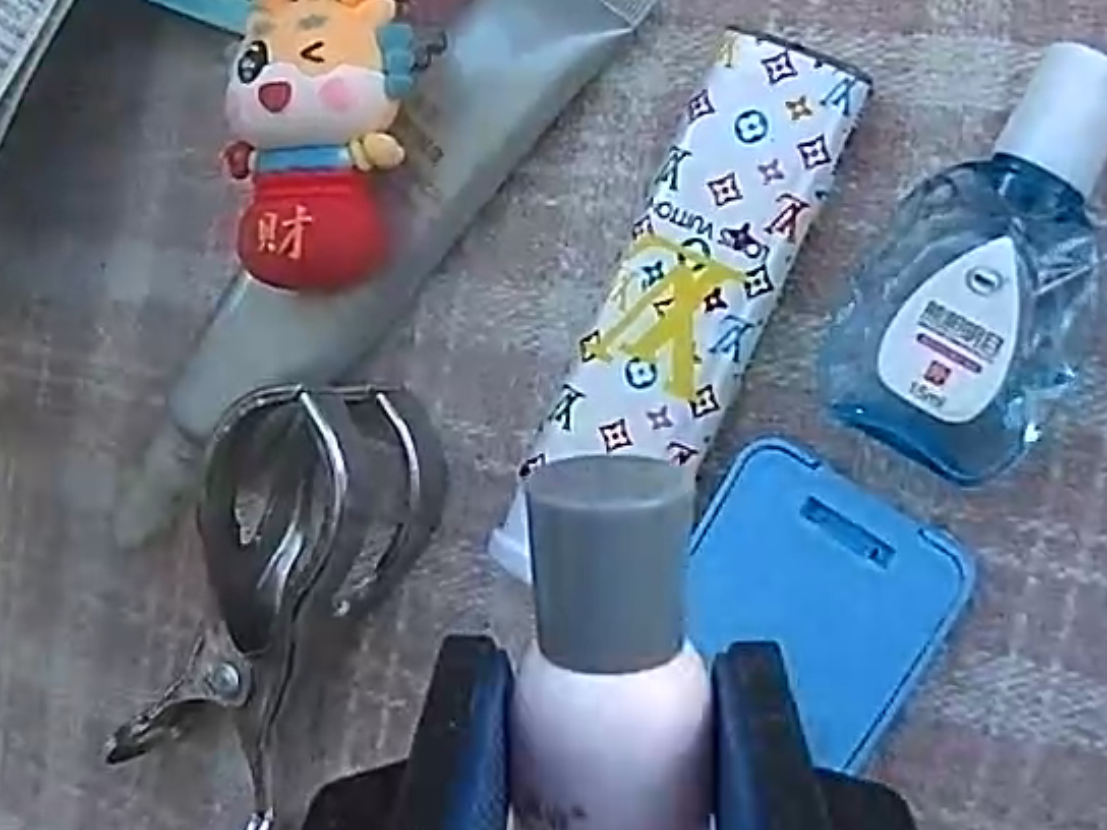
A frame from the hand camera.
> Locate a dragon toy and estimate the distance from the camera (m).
(x=308, y=135), 0.164 m
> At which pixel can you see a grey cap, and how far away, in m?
(x=613, y=574), 0.104 m
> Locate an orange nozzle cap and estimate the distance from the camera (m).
I can't spot any orange nozzle cap.
